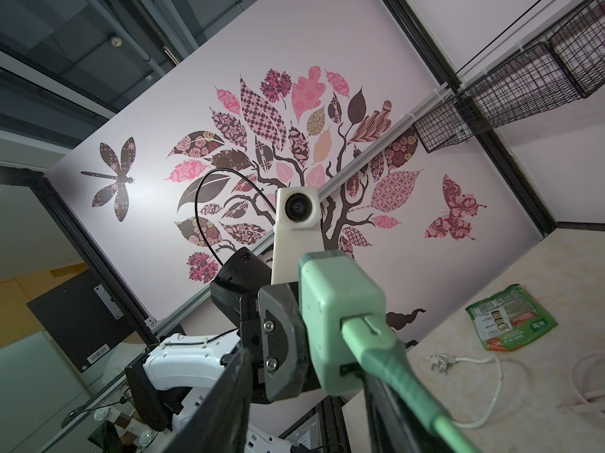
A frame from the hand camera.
Q1. What is the distance between the spot at (339, 302) and the spot at (123, 225), measured point to point? I need it in meters.
A1. 0.791m

Q2. Camera distance of the spot at (123, 225)? I need it in meters.
A2. It's about 0.701m away.

Q3. From where the camera is, is the spot at (389, 372) the more distant one compared to the spot at (135, 124)?
A3. no

Q4. Find which of the spot at (339, 302) and the spot at (84, 311) lies farther from the camera.
A4. It would be the spot at (84, 311).

